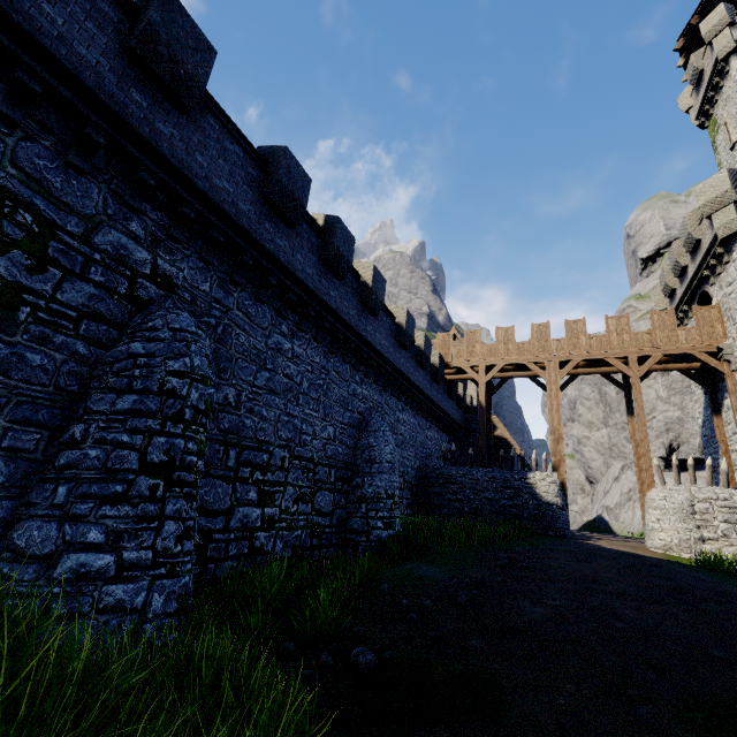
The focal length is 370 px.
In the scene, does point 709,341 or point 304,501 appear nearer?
point 304,501

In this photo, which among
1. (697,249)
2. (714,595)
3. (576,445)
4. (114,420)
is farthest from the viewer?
(576,445)

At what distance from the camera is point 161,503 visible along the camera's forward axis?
6.18 m

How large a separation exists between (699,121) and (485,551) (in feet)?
116

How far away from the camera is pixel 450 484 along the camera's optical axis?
21391mm

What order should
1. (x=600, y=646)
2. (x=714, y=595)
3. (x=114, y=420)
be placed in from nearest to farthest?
(x=114, y=420) → (x=600, y=646) → (x=714, y=595)

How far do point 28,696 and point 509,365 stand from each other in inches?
980

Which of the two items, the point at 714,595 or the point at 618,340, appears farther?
the point at 618,340

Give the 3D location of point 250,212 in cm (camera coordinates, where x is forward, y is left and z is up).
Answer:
(990, 317, 419)

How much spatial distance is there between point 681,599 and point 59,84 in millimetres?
17176

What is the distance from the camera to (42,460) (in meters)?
5.98

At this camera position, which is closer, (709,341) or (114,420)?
(114,420)

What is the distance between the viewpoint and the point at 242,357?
10.0 metres

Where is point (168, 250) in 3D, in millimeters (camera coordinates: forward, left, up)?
(8227, 4460, 2635)

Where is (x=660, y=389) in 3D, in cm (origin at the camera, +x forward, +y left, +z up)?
(4184, -3315, -242)

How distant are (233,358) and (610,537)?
84.3ft

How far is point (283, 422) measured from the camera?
11.4m

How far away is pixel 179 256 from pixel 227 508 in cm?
620

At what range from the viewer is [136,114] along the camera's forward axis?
7.23 meters

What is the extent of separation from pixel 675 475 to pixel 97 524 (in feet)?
73.8

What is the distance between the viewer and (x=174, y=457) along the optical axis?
6.49 m

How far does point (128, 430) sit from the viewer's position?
6.26 meters

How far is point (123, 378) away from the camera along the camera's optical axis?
21.6ft
